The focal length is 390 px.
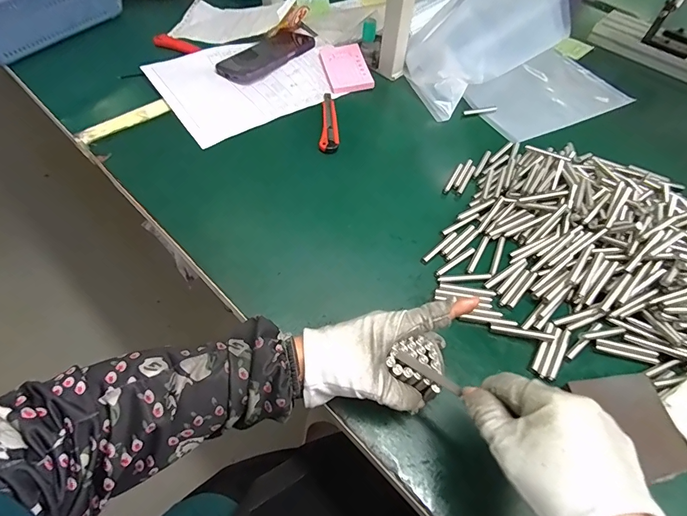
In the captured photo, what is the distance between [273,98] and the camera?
59.5cm

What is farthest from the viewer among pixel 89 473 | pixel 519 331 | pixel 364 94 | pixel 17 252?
pixel 17 252

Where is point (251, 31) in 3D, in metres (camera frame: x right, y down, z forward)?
(-0.170, -0.417, 0.713)

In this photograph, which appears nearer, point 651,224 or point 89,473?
point 89,473

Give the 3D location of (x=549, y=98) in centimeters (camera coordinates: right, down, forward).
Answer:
(34.6, -26.9, 65.0)

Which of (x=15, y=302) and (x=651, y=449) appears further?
(x=15, y=302)

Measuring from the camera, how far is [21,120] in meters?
1.44

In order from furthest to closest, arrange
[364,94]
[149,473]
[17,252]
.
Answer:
[17,252] → [364,94] → [149,473]

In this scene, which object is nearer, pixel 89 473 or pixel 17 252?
pixel 89 473

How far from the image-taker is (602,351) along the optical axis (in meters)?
0.38

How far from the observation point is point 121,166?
493 millimetres

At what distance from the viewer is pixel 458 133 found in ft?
1.94

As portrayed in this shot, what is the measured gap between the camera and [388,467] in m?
0.31

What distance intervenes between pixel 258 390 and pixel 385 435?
115mm

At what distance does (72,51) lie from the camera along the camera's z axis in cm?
71.2

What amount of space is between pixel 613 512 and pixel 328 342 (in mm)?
196

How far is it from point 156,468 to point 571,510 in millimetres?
267

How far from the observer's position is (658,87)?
31.13 inches

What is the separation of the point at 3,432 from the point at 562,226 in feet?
1.70

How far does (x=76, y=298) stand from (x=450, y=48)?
2.00 m

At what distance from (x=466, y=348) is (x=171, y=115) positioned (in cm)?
50.6

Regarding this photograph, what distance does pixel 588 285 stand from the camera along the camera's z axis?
40.0 centimetres

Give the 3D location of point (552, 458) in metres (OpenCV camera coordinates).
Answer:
(0.114, 0.110, 0.211)
